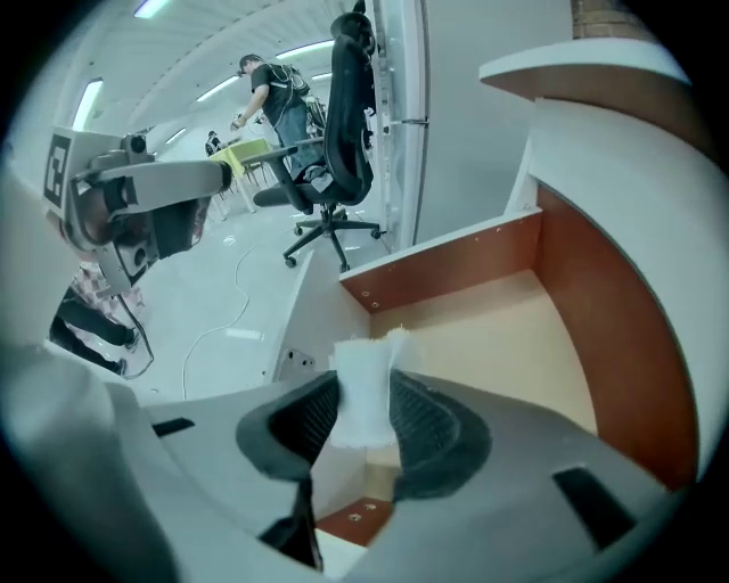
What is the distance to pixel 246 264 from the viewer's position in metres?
1.131

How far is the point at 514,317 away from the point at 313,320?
0.809 ft

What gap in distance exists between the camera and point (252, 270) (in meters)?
1.084

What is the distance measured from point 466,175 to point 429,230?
0.727 feet

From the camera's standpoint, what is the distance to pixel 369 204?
1.354 m

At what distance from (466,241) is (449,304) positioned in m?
0.099

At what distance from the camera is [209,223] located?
1.840m

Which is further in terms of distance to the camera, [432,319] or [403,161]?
[403,161]

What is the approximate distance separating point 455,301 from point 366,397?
0.198 m

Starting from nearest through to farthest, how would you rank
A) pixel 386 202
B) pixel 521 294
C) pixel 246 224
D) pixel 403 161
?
pixel 521 294 < pixel 403 161 < pixel 386 202 < pixel 246 224

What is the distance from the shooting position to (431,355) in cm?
21.3

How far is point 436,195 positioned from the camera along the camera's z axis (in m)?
0.483

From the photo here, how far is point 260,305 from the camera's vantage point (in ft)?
2.948

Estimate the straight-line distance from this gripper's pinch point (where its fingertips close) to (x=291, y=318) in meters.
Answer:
0.079

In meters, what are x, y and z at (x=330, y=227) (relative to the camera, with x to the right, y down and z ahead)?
(-0.195, -0.363, 0.972)

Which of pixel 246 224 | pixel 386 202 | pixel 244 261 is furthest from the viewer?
pixel 246 224

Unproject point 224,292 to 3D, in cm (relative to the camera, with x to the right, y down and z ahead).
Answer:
(-95.6, 2.1, 100.0)

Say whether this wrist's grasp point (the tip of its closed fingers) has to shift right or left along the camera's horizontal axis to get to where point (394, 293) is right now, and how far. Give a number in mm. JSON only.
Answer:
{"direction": "right", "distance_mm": 52}

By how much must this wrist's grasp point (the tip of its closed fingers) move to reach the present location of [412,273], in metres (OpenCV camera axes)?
(0.070, -0.073, 0.112)

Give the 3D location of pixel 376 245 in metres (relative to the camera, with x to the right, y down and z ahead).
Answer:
(0.078, -0.276, 1.069)

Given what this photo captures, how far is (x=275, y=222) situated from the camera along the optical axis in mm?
1447

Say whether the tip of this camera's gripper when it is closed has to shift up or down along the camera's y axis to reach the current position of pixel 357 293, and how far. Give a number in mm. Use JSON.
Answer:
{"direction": "up", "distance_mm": 47}

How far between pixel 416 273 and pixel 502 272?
129mm

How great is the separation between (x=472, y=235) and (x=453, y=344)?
0.451 ft

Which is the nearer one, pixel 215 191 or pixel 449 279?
pixel 215 191

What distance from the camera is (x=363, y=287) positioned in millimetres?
244
